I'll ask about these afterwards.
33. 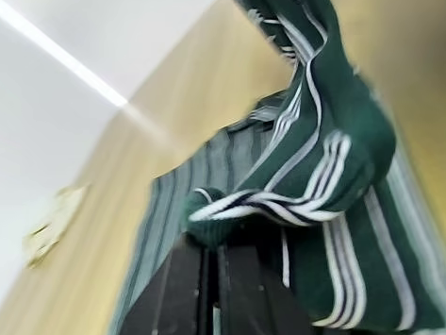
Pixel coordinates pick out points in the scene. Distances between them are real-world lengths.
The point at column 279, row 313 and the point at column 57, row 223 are 716 millimeters apart.
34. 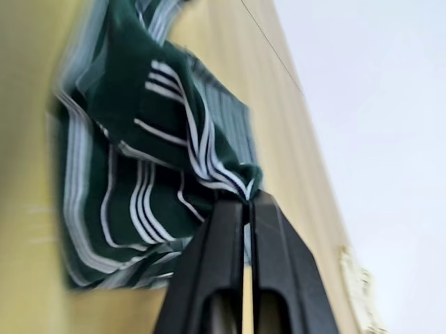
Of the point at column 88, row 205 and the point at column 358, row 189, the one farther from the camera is the point at column 358, row 189.
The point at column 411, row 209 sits 613 millimeters from the camera.
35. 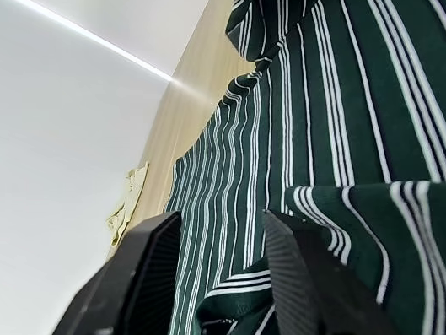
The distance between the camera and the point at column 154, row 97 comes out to 937 millimeters.
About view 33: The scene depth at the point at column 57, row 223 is 642 millimeters.
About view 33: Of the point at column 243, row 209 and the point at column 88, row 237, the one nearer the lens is the point at column 243, row 209.
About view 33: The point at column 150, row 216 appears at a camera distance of 343 millimeters.
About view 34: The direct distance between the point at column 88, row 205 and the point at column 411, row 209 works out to 790 millimeters.
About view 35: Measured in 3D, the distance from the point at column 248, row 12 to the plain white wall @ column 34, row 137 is 705 millimeters.
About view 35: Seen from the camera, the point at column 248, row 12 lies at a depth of 227 millimeters.
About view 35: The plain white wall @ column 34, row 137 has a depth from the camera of 687 millimeters.
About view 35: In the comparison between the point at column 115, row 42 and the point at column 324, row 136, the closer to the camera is the point at column 324, row 136.
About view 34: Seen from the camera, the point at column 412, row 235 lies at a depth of 600 millimeters.
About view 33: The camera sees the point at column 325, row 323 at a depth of 113 millimeters.
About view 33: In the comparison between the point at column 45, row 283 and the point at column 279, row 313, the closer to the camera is the point at column 279, row 313.
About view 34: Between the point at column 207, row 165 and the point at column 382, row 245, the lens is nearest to the point at column 207, row 165.
